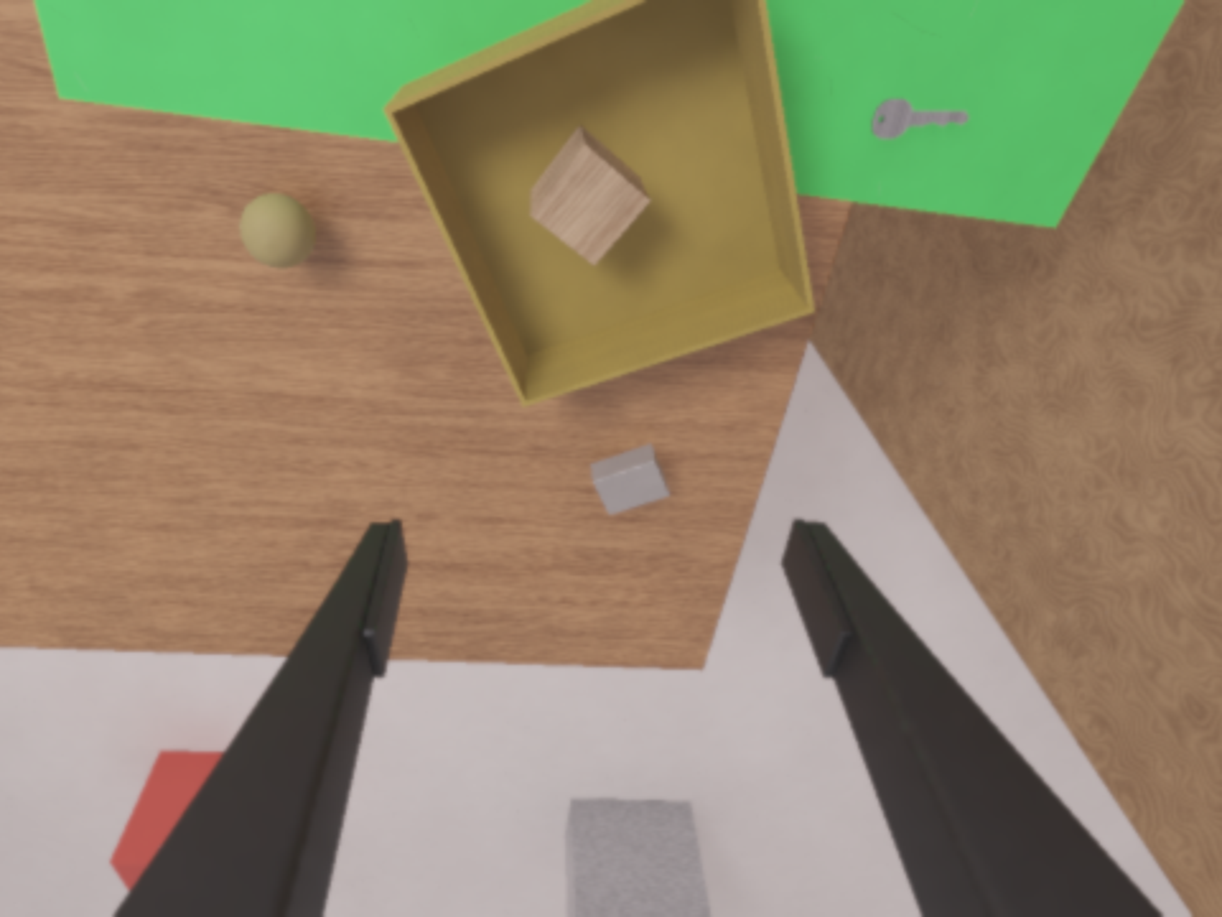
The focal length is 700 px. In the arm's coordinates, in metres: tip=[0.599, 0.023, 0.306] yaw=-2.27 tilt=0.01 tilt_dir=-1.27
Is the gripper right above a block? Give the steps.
Block: at (586, 197)
Where the gripper would land: (554, 126)
Error right in the picture ≈ 0.017 m
Error up in the picture ≈ -0.026 m
Picture right, in the arm's axes = (cos(yaw), sin(yaw)) = (cos(-2.27), sin(-2.27)) = (-0.644, -0.765)
Picture up, in the arm's axes = (-sin(yaw), cos(yaw)) = (0.765, -0.644)
Move = error right × picture right + error up × picture up = 0.017 × (-0.644, -0.765) + (-0.026) × (0.765, -0.644) = (-0.031, 0.004) m
Target = tip + move = (0.599, 0.023) + (-0.031, 0.004) = (0.568, 0.027) m
Length of the move = √((-0.031)² + 0.004²) = 0.031 m
Lined up (within 0.02 m)? 0.031 ≥ 0.02, so no
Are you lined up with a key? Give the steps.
Key: at (910, 118)
Where the gripper would land: (554, 126)
Error right in the picture ≈ 0.203 m
Error up in the picture ≈ 0.003 m
Picture right, in the arm's axes = (cos(yaw), sin(yaw)) = (cos(-2.27), sin(-2.27)) = (-0.644, -0.765)
Picture up, in the arm's axes = (-sin(yaw), cos(yaw)) = (0.765, -0.644)
Move = error right × picture right + error up × picture up = 0.203 × (-0.644, -0.765) + 0.003 × (0.765, -0.644) = (-0.128, -0.157) m
Target = tip + move = (0.599, 0.023) + (-0.128, -0.157) = (0.471, -0.134) m
Length of the move = √((-0.128)² + (-0.157)²) = 0.203 m
Lined up (within 0.02 m)? 0.203 ≥ 0.02, so no
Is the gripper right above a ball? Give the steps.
Ball: at (278, 230)
Where the gripper would land: (554, 126)
Error right in the picture ≈ -0.157 m
Error up in the picture ≈ -0.047 m
Picture right, in the arm's axes = (cos(yaw), sin(yaw)) = (cos(-2.27), sin(-2.27)) = (-0.644, -0.765)
Picture up, in the arm's axes = (-sin(yaw), cos(yaw)) = (0.765, -0.644)
Move = error right × picture right + error up × picture up = -0.157 × (-0.644, -0.765) + (-0.047) × (0.765, -0.644) = (0.065, 0.150) m
Target = tip + move = (0.599, 0.023) + (0.065, 0.150) = (0.664, 0.173) m
Length of the move = √(0.065² + 0.150²) = 0.163 m
Lined up (within 0.02 m)? 0.163 ≥ 0.02, so no
